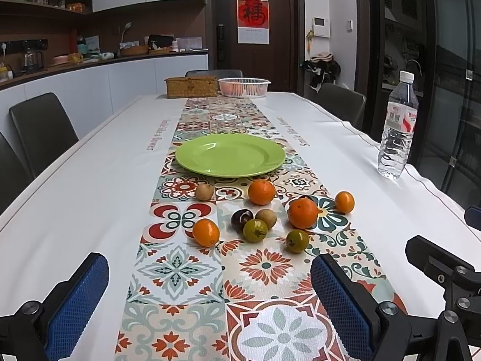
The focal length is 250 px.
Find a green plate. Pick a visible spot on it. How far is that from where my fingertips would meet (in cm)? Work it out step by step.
Where the fingertips would meet: at (209, 249), depth ≈ 13.1 cm
Green plate: at (227, 154), depth ≈ 52.7 cm
Ahead = object depth − fingertip depth = 52.7 − 13.1 = 39.6 cm
Right of the fingertips ≈ 3.8 cm
Down from the fingertips ≈ -9.7 cm
Straight-line distance = √(ahead² + right² + down²) = √(39.6² + 3.8² + (-9.7)²) = 40.9 cm
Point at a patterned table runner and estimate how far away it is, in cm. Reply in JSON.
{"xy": [229, 345], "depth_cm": 18.3}
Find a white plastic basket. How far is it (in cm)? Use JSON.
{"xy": [233, 87], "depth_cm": 115.9}
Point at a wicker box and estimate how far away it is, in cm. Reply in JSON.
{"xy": [204, 85], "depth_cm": 116.9}
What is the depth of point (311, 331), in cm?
18.8
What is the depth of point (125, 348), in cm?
17.8
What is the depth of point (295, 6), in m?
2.031
